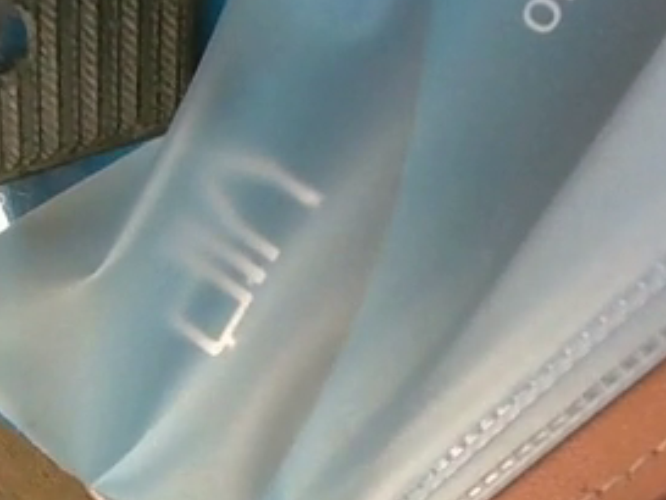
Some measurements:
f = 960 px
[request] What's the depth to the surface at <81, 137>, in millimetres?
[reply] I'd say 90 mm.
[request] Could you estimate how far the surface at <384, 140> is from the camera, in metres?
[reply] Somewhere near 0.089 m.
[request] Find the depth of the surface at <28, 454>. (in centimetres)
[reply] I'd estimate 13.5 cm.
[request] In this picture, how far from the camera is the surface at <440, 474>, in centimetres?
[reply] About 8.6 cm.
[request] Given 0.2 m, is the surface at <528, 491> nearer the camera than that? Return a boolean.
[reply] True
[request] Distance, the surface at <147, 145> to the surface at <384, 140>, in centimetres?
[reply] approx 2.3 cm
